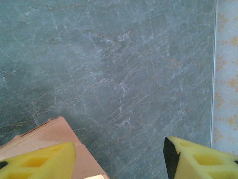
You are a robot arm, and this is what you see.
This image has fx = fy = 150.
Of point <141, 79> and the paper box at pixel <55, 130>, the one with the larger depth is point <141, 79>.
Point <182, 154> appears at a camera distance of 6.7 cm.
